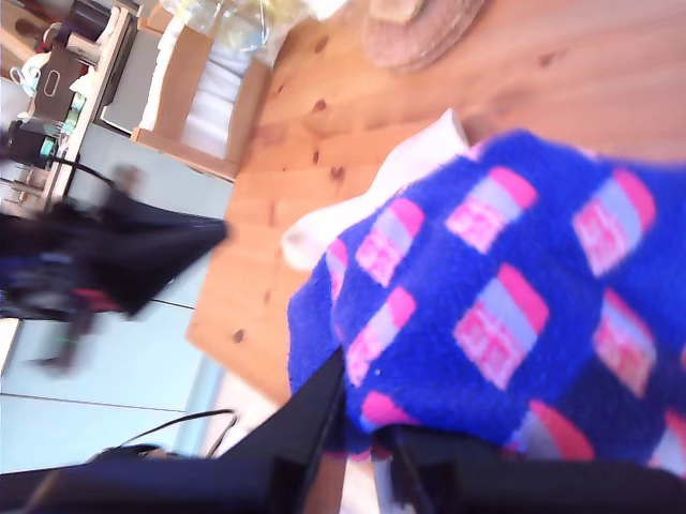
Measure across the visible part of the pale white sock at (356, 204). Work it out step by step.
Physical size: about 22.2 cm
Edge pixels: (285, 259), (460, 127)
Size in the image = sqrt((460 - 285)^2 + (259 - 127)^2) = 219 px
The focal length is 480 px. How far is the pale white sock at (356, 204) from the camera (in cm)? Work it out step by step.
Depth = focal length * physical size / size in the image = 480 * 22.2 / 219 = 48.7 cm
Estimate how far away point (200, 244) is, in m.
0.299
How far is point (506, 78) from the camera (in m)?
0.462
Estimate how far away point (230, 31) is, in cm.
87.7
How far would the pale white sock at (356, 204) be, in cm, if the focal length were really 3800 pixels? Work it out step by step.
Depth = focal length * physical size / size in the image = 3800 * 22.2 / 219 = 385.2 cm
